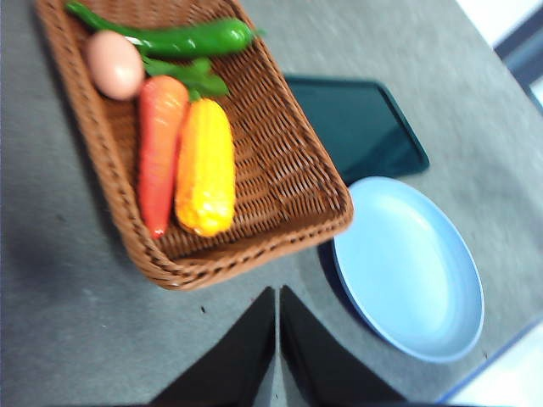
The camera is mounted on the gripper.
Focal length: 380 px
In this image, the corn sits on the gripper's left.
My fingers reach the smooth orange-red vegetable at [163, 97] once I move 9.5 cm left, 4.2 cm up and 22.2 cm forward.
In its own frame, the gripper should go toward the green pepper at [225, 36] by 5.2 cm left and 9.3 cm up.
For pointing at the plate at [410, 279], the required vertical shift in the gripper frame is down.
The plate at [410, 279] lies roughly 33.8 cm from the fingertips.
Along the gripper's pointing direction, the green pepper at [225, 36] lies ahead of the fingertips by 30.5 cm.
